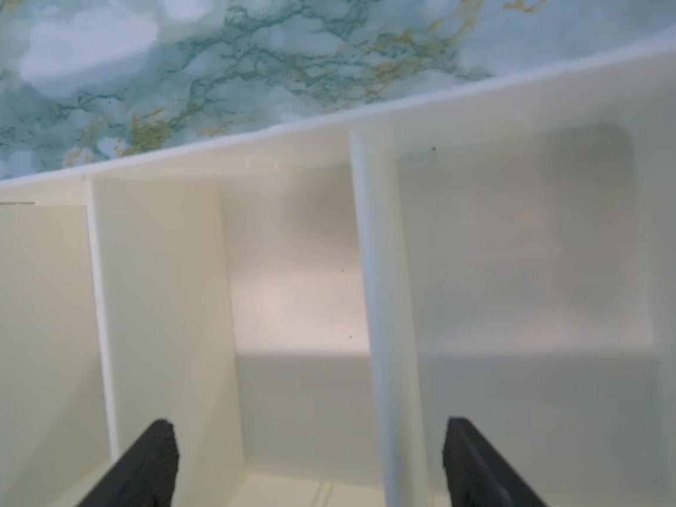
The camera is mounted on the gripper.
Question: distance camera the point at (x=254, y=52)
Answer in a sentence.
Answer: The z-distance from the camera to the point at (x=254, y=52) is 6.0 in.

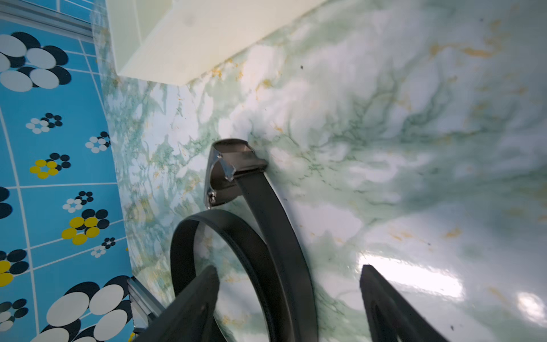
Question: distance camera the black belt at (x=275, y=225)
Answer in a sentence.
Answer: The z-distance from the camera to the black belt at (x=275, y=225) is 6.3 in.

